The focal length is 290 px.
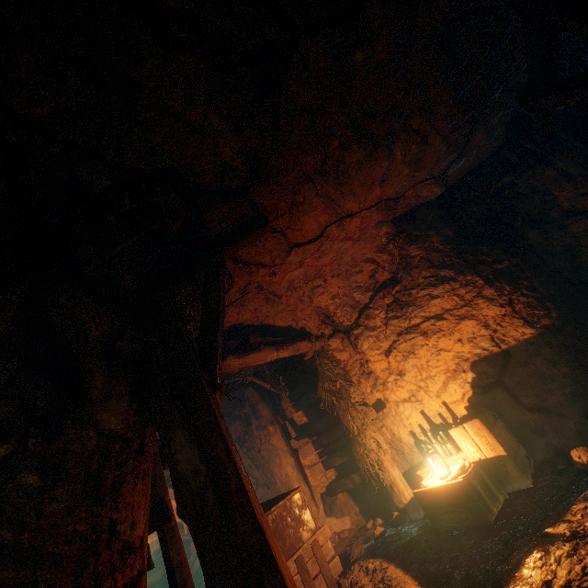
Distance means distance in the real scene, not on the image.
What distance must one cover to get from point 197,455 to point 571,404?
5258 mm

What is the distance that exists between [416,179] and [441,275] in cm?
188

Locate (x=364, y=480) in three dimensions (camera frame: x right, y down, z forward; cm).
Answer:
(156, 416, 654)

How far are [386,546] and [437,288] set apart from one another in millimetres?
4553

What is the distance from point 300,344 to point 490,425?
11.7ft

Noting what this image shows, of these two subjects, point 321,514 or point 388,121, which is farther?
point 321,514

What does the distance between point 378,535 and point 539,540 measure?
3.37 metres

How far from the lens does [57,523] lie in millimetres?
1982

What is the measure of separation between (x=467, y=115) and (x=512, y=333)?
137 inches

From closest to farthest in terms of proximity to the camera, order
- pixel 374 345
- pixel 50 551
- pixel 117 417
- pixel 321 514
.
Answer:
pixel 50 551, pixel 117 417, pixel 374 345, pixel 321 514

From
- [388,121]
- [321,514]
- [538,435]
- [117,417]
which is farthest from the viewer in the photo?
[321,514]

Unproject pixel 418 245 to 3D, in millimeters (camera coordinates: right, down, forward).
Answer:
(2344, -908, 5535)

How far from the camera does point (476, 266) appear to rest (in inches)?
207

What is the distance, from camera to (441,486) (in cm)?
451

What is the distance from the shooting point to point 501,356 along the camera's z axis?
201 inches

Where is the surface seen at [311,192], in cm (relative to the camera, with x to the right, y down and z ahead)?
(22, -126, 365)

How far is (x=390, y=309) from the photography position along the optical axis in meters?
6.32

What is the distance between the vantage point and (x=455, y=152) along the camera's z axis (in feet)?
15.2

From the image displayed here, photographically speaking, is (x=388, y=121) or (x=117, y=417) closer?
(x=117, y=417)

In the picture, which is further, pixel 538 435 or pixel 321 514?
pixel 321 514

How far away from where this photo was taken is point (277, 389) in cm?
718

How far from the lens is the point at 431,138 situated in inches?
157

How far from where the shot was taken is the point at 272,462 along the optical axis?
8805mm
